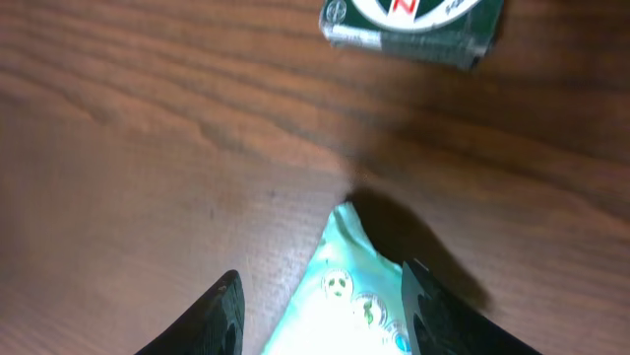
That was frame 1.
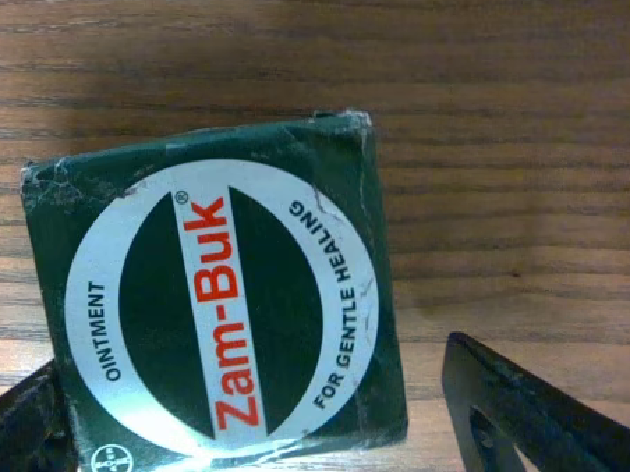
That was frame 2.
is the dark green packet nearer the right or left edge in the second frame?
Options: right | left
left
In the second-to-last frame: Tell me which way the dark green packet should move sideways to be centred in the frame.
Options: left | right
left
